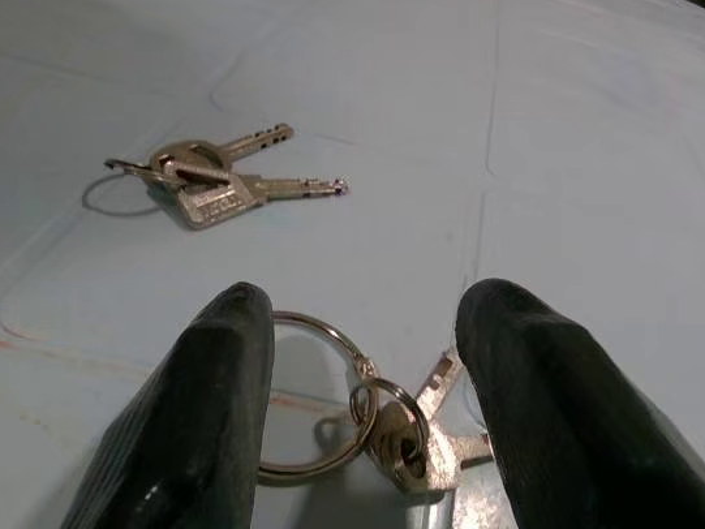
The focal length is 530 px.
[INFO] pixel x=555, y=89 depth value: 28 cm
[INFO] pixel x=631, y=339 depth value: 15 cm
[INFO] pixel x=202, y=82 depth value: 19 cm
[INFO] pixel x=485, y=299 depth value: 11 cm
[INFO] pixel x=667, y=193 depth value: 23 cm
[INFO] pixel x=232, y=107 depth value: 18 cm
